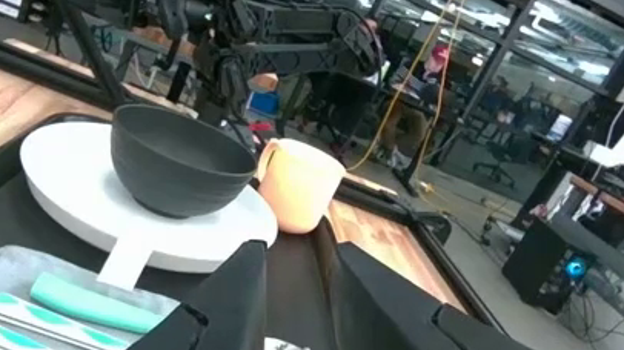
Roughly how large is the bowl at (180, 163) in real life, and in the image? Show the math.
Physical size ≈ 12.5 cm
Edge pixels: (111, 140), (239, 191)
Apparent size = √((239 − 111)² + (191 − 140)²) = 138 px
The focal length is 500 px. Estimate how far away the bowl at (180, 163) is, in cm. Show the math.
Depth = focal length × physical size / apparent size = 500 × 12.5 / 138 = 45.3 cm
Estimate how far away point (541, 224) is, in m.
3.223
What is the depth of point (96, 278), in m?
0.354
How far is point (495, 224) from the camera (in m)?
3.894
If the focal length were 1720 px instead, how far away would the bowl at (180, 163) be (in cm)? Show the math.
Depth = focal length × physical size / apparent size = 1720 × 12.5 / 138 = 155.8 cm
